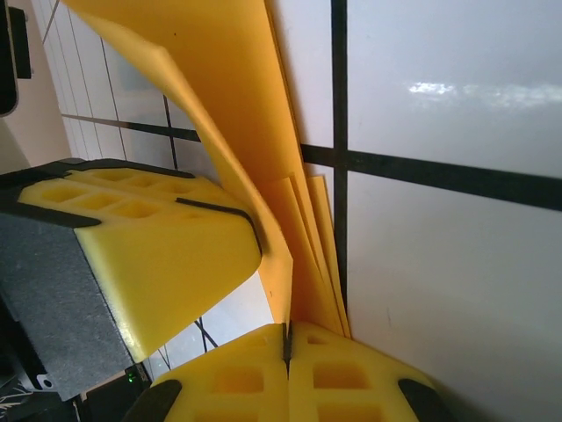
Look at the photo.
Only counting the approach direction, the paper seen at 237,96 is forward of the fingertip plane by 0.8in.
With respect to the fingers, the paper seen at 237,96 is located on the left.
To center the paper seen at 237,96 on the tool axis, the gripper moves 0.5in left and 2.4in up.
